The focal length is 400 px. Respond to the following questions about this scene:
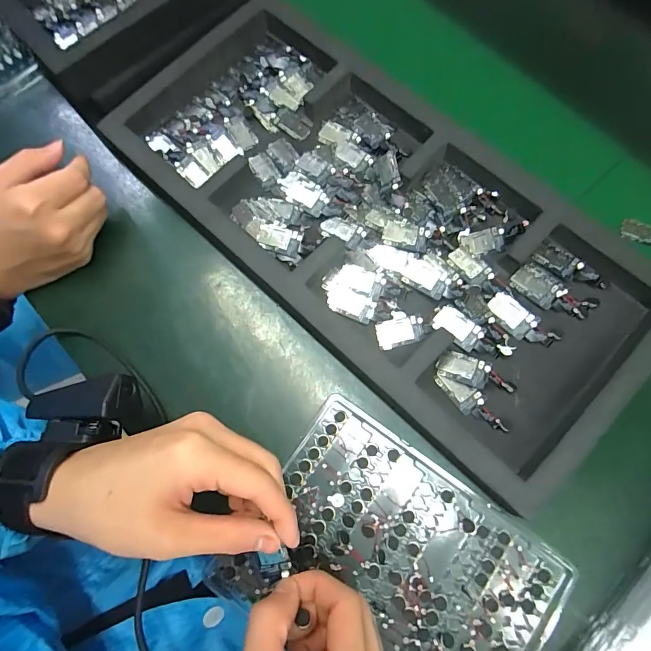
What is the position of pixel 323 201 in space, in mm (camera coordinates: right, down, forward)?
(-2, -110, 356)

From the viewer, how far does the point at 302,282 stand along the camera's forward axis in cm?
32.2

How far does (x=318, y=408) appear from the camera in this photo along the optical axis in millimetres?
320

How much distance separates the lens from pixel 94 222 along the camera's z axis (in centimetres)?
33.6

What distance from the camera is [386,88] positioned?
36.9 cm

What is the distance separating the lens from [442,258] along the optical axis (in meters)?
0.338

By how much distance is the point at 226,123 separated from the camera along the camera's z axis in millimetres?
386

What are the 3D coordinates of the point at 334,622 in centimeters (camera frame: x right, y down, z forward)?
(0.4, 15.4, 20.0)

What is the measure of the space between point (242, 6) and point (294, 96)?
104 millimetres

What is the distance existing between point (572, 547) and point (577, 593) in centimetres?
2.9

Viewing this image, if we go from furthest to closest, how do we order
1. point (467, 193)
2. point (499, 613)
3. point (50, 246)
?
1. point (467, 193)
2. point (50, 246)
3. point (499, 613)

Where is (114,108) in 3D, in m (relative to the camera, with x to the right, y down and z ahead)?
(-0.194, -0.199, 0.368)

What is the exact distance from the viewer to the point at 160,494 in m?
0.204

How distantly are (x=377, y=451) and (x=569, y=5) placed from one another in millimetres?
619

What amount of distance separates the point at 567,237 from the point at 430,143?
140 mm

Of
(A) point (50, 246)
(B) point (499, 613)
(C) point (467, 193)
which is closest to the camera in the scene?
(B) point (499, 613)

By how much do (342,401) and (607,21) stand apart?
58.5 cm

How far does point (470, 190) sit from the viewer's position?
35.5 centimetres

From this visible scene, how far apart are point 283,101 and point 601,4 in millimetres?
435

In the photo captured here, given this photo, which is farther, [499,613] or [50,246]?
[50,246]

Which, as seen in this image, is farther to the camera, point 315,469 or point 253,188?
point 253,188

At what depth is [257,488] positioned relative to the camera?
21.5 cm

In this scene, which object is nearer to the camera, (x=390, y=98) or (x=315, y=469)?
(x=315, y=469)
